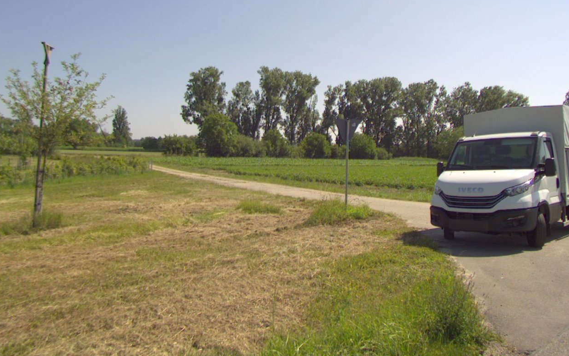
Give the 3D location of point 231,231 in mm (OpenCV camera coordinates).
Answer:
(-1236, 1201, 10634)

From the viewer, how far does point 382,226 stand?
11229mm

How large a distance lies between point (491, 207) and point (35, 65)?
33.1 feet

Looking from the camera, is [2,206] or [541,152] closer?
[541,152]

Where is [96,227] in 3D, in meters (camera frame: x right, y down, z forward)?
(-4.69, 1.19, 11.19)

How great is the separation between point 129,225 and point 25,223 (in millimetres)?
2348

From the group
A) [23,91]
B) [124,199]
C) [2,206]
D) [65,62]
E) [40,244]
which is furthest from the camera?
[124,199]

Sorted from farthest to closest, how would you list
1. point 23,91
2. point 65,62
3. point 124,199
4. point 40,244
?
point 124,199 → point 65,62 → point 23,91 → point 40,244

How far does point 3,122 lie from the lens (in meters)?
10.3

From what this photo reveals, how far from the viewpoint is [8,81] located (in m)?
9.56

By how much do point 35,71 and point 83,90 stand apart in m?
1.10

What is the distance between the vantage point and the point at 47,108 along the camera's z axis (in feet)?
34.1

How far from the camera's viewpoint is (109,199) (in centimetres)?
1934

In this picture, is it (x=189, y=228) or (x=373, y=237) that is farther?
(x=189, y=228)

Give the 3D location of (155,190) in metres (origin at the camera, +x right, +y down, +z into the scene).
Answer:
(-6.65, 0.63, 23.20)

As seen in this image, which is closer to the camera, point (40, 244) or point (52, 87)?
point (40, 244)

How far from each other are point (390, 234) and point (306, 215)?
3.22 m

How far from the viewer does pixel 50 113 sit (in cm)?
1057

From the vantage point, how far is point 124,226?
1122cm

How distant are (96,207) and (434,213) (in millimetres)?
11808

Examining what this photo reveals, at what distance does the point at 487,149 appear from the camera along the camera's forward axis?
10718 mm

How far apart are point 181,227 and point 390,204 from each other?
877 centimetres

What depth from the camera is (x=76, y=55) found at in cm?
1030
